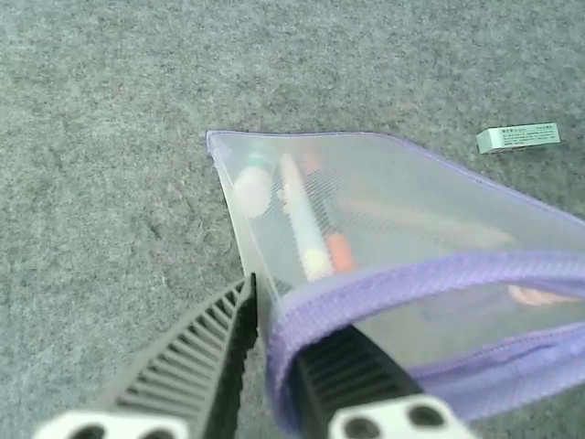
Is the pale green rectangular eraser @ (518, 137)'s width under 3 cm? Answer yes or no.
Yes
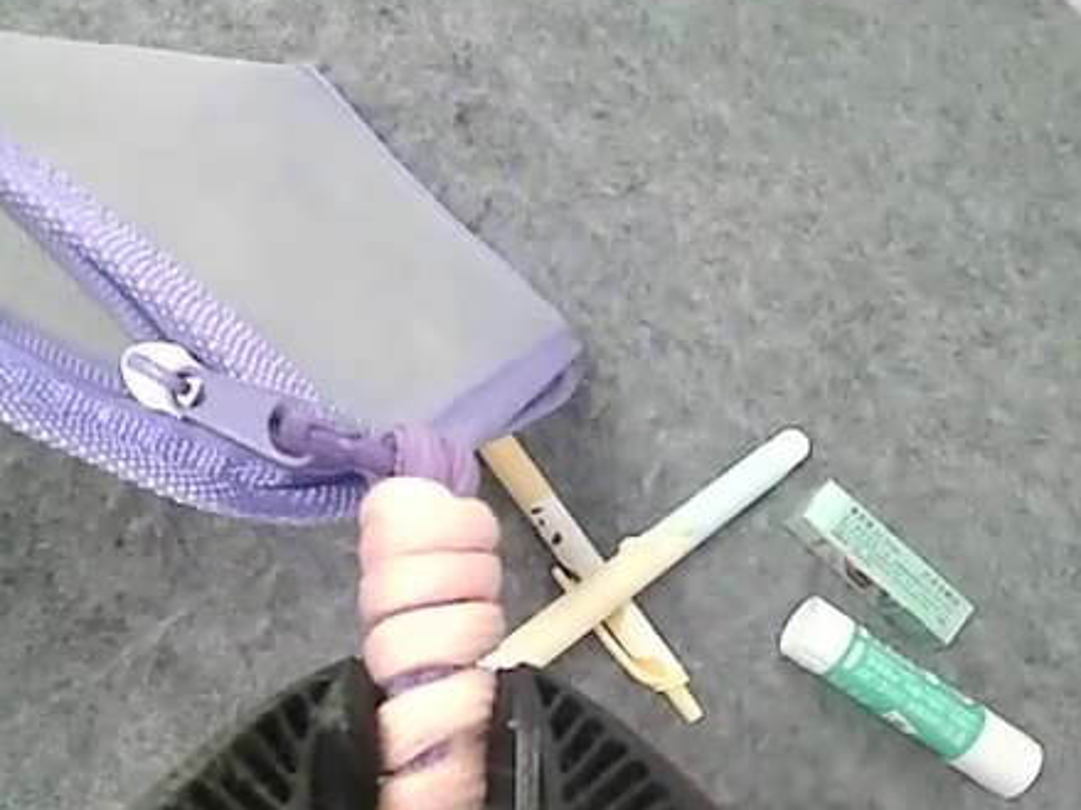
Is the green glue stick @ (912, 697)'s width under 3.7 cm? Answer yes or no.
Yes
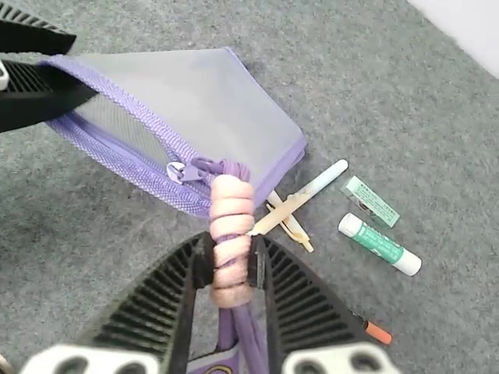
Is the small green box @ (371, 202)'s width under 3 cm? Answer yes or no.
Yes
